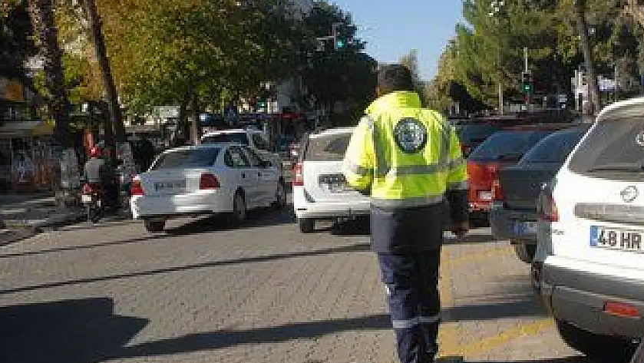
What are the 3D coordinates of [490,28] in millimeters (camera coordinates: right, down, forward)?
(13077, -11881, 70266)

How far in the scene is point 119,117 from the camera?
2534cm

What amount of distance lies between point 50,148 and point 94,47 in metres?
8.66

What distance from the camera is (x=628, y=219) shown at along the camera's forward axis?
5030 mm

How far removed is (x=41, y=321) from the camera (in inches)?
334

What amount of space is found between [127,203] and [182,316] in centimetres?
1595

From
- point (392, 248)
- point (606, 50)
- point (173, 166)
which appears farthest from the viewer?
point (606, 50)

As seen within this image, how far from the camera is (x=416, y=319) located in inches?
213

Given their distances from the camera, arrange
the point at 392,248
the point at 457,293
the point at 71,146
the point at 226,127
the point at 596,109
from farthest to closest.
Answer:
the point at 226,127 → the point at 596,109 → the point at 71,146 → the point at 457,293 → the point at 392,248

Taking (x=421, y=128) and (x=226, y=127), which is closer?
(x=421, y=128)

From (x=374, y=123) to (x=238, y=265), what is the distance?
604 centimetres

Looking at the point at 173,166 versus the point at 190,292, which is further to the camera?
the point at 173,166

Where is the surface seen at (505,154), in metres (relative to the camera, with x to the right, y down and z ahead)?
(2.54, -0.37, 12.48)

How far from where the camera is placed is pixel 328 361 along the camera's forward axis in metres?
6.38

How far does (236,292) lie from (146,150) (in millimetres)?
23990

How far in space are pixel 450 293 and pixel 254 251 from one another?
4255 millimetres

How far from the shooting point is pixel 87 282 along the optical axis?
10664mm

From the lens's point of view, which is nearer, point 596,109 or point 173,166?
point 173,166

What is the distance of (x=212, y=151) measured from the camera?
1582cm

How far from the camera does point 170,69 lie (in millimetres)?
30170

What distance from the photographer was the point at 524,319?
7334 mm

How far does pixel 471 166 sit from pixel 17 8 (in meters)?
28.5

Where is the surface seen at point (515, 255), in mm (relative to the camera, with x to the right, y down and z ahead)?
(2282, 869, 10608)
